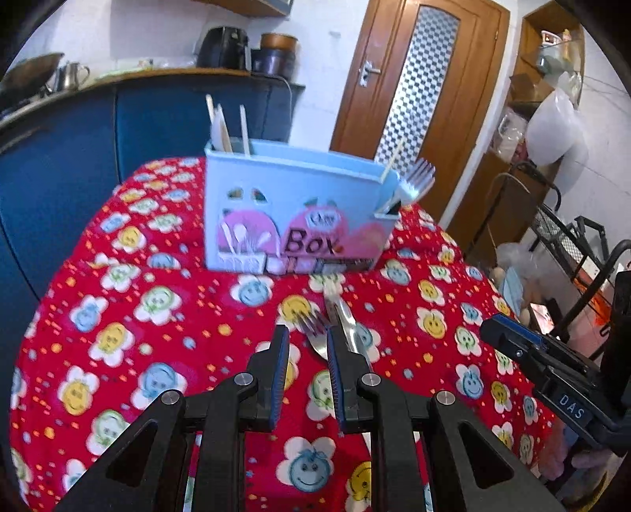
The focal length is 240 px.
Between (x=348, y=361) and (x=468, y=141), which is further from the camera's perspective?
(x=468, y=141)

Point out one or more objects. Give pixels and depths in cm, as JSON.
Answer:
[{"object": "fork", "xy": [313, 335], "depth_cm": 18.2}, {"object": "red smiley-flower tablecloth", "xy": [157, 315], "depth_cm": 16.7}]

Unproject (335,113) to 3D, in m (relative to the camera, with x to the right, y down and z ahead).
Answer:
(0.157, -0.990, 1.305)

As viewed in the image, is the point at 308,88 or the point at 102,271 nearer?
the point at 102,271

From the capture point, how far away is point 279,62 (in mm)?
1008

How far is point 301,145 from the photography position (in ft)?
4.938

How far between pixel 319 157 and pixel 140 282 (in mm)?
210

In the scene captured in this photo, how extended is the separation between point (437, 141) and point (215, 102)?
1.242 metres

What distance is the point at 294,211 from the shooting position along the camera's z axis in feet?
0.634

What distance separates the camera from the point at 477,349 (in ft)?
0.667

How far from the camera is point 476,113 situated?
3.210ft

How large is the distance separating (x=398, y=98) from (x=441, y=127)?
0.311 meters

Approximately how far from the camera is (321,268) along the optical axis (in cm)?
24.5

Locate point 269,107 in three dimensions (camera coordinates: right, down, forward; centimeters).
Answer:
(-21.6, -85.5, 106.6)

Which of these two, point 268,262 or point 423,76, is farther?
point 423,76

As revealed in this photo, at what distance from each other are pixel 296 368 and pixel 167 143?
79.5 centimetres

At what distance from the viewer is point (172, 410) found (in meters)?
0.058

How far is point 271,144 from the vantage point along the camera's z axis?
20.8 cm
